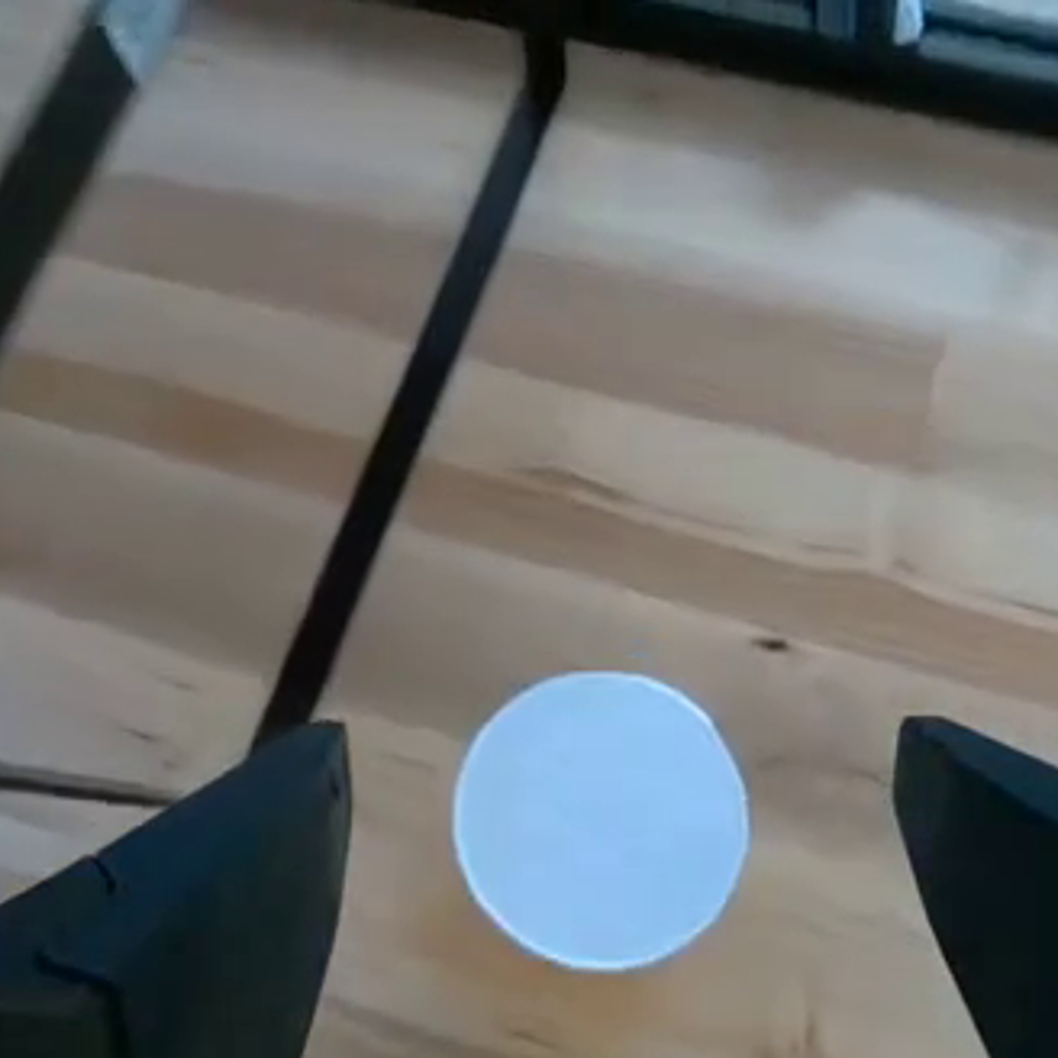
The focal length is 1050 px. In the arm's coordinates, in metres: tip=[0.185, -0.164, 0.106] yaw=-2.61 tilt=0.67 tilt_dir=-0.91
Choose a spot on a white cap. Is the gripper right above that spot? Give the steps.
White cap: at (601, 801)
Going straight down, the gripper lands at: (642, 807)
Error right in the image ≈ -0.006 m
Error up in the image ≈ 0.001 m
Image right, in the arm's axes = (cos(yaw), sin(yaw)) = (cos(-2.61), sin(-2.61)) = (-0.862, -0.507)
Image up, in the arm's axes = (-sin(yaw), cos(yaw)) = (0.507, -0.862)
Move = error right × image right + error up × image up = -0.006 × (-0.862, -0.507) + 0.001 × (0.507, -0.862) = (0.006, 0.002) m
Goal = tip + move = (0.185, -0.164) + (0.006, 0.002) = (0.191, -0.162) m
Length of the move = √(0.006² + 0.002²) = 0.006 m
Lined up (within 0.02 m)? 0.006 < 0.02, so yes
